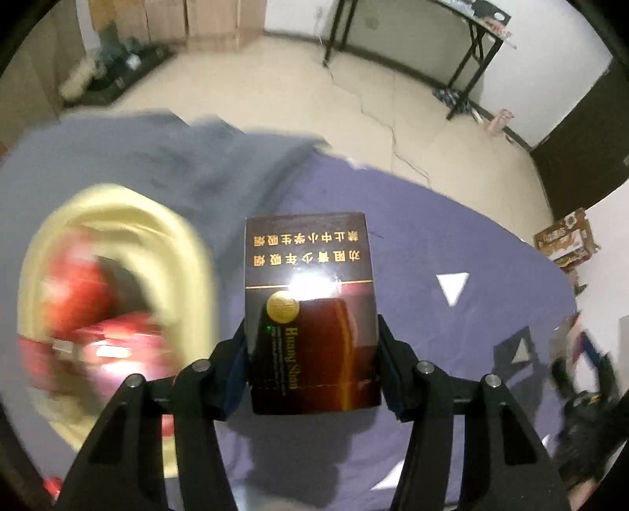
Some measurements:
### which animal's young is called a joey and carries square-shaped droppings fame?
a wombat

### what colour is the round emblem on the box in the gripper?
the round emblem is gold.

### Compare the depth of the dark brown cigarette box seen at (x=310, y=314) and the spot seen at (x=172, y=232); which is closer to the camera?
The dark brown cigarette box

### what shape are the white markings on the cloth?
the white markings are triangles.

### Could you estimate how far the purple cloth seen at (x=451, y=235) is from the camera?
24.9 cm

### I'm checking: the point at (x=517, y=285) further than 20 cm from the camera? Yes or no?
Yes

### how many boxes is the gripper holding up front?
just one

